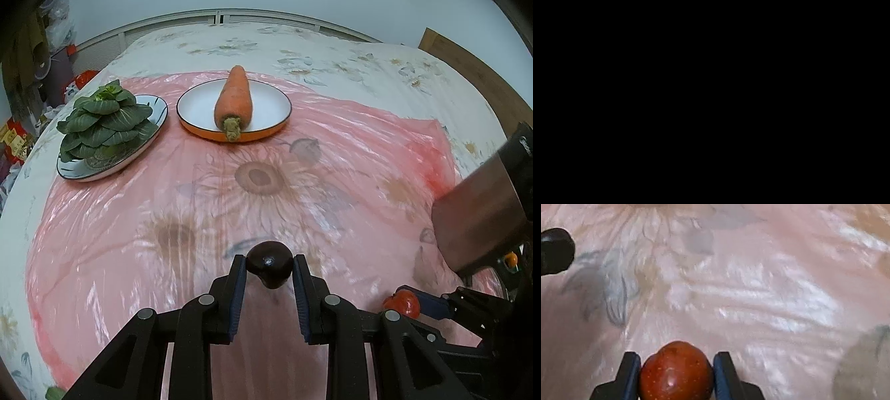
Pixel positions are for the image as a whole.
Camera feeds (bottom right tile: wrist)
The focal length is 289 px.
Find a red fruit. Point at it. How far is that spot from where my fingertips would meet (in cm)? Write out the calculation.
Where the fingertips would meet: pixel (679, 363), depth ≈ 12.9 cm
Red fruit: pixel (676, 380), depth ≈ 10.0 cm
Ahead = object depth − fingertip depth = 10.0 − 12.9 = -2.9 cm
Right of the fingertips ≈ -0.1 cm
Down from the fingertips ≈ -0.2 cm
Total distance = √(ahead² + right² + down²) = √((-2.9)² + (-0.1)² + (-0.2)²) = 2.9 cm
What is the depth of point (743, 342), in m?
0.15
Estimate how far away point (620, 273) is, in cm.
20.2
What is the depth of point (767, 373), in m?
0.14
